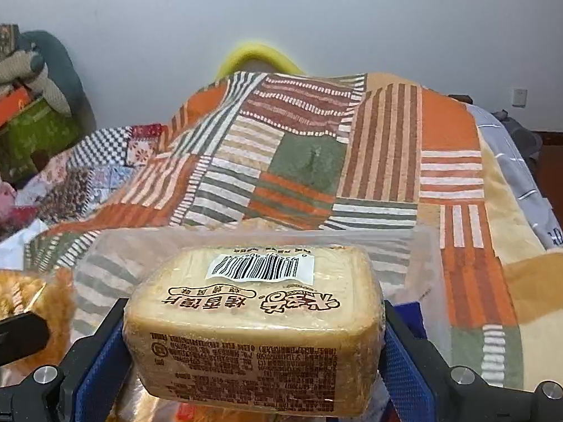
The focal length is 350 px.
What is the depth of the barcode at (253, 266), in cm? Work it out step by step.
Real size ≈ 3.3 cm
Endpoints: (209, 264), (312, 269)
Size in pixels = sqrt((312 - 209)^2 + (269 - 264)^2) = 103 px
Depth = focal length * real size / size in pixels = 350 * 3.3 / 103 = 11.2 cm
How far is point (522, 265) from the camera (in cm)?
22.2
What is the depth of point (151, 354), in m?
0.092
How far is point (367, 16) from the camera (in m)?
1.151
